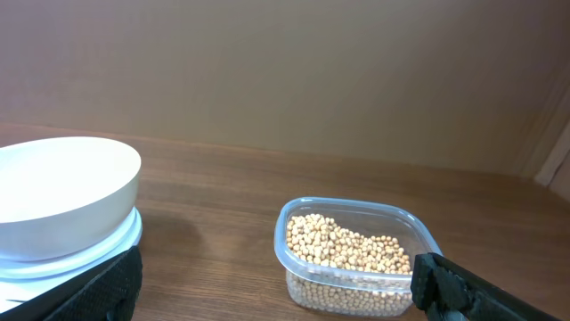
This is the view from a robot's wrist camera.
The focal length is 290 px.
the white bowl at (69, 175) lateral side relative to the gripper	Left
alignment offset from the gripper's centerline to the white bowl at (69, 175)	10 in left; 4 in down
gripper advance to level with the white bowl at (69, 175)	9 in
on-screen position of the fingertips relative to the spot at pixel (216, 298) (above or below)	Above
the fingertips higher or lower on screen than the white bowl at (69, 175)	Lower
